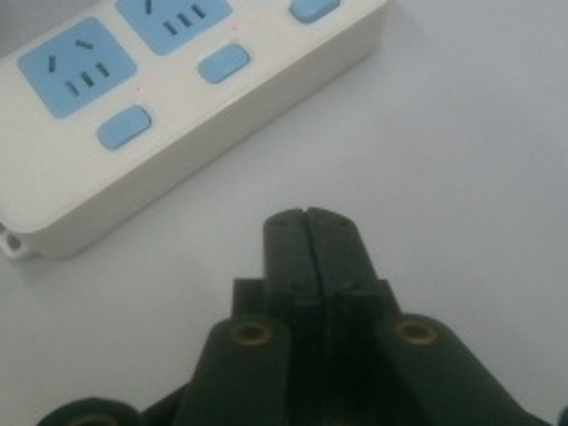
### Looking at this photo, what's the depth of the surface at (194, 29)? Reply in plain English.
The depth of the surface at (194, 29) is 7.3 inches.

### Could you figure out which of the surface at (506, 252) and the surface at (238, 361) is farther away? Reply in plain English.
When the surface at (506, 252) and the surface at (238, 361) are compared by camera distance, the farther is the surface at (506, 252).

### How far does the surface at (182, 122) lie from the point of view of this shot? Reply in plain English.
The distance from the camera to the surface at (182, 122) comes out to 6.8 inches.

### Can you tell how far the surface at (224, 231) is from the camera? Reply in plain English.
The estimated depth of the surface at (224, 231) from the camera is 7.4 inches.

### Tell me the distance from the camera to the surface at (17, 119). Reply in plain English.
In camera coordinates, the surface at (17, 119) has a depth of 6.8 inches.

